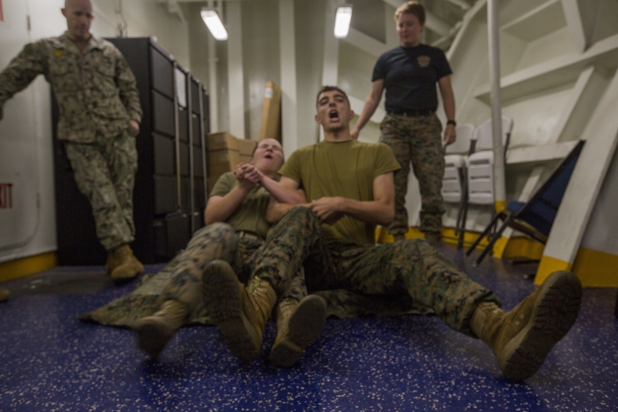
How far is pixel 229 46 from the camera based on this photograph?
5.13 metres

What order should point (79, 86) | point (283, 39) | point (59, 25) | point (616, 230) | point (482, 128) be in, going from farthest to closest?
1. point (283, 39)
2. point (482, 128)
3. point (59, 25)
4. point (79, 86)
5. point (616, 230)

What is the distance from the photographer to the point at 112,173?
2.37 m

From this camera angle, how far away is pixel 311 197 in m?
1.55

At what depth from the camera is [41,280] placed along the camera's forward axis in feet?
7.39

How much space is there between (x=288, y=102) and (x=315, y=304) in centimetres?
455

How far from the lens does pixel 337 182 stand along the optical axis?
60.7 inches

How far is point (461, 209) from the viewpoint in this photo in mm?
3395

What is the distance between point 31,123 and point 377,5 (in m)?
4.36

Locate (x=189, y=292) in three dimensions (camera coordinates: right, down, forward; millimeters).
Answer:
(-350, 253, 1092)

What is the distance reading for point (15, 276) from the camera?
2314 mm

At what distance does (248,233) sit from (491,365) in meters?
0.97

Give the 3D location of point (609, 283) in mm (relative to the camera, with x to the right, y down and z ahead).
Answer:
(1451, 376, 1801)

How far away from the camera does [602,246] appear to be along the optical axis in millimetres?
1724

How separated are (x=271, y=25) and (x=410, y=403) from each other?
217 inches

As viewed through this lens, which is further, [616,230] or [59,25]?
[59,25]

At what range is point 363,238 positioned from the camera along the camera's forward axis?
4.86 feet

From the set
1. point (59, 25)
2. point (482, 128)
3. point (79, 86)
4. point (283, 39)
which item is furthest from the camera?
point (283, 39)

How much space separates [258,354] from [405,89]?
1868mm

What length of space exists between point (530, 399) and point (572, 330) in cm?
61

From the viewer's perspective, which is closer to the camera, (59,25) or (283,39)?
(59,25)

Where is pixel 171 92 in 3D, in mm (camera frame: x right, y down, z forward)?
(-1199, -992, 3256)
